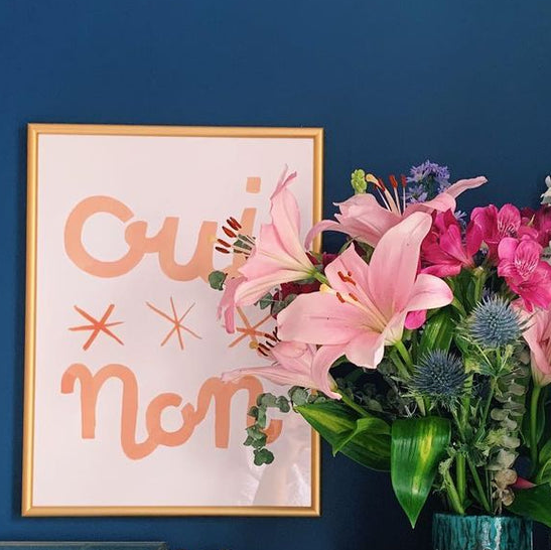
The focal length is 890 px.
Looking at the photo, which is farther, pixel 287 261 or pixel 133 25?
pixel 133 25

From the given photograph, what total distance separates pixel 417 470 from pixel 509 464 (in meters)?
0.12

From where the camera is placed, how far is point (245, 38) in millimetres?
1334

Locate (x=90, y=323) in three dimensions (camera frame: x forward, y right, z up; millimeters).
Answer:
(1277, -262, -70)

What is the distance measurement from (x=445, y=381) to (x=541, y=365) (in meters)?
0.13

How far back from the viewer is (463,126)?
1.30 metres

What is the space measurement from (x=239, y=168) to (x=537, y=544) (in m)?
0.67

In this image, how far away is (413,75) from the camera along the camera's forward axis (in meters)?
1.32

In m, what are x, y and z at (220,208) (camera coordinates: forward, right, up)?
(1.28, -0.08, 0.09)

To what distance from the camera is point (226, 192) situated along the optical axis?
1284 mm

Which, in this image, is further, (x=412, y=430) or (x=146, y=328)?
(x=146, y=328)

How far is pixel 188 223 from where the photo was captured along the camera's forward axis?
1.28 m

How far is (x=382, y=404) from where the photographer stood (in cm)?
110

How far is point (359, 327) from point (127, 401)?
0.45 m

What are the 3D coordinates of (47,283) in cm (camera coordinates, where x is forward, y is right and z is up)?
(129, -32, -1)

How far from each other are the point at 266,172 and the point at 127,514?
519mm

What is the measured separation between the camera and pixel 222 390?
4.11 feet

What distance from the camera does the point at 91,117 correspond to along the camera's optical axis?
133 centimetres

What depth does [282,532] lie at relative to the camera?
4.09ft

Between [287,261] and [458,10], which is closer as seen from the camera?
[287,261]

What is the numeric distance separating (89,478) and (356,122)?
25.0 inches
